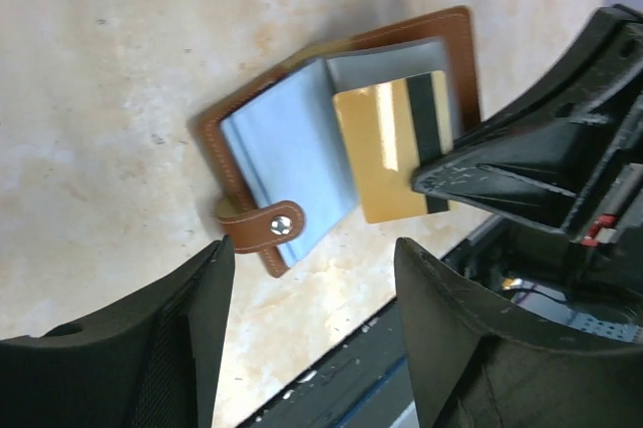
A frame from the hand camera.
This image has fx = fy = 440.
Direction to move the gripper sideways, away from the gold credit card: left.
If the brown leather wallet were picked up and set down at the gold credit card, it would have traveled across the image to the right.
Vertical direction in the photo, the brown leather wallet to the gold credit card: up.
